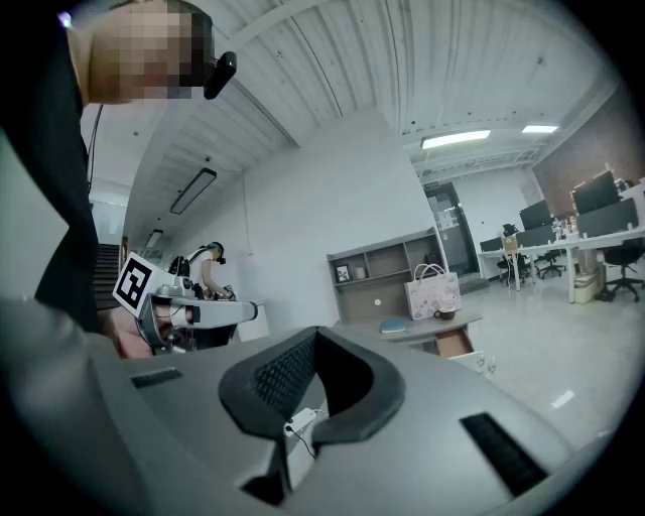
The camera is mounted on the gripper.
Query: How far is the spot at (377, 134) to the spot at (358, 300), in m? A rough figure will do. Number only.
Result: 1.7
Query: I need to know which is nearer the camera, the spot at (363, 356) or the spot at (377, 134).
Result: spot at (363, 356)
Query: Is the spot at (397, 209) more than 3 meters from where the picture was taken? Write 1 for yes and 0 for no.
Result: 0
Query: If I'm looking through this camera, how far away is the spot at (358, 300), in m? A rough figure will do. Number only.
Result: 1.3
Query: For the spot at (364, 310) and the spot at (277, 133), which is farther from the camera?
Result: spot at (277, 133)
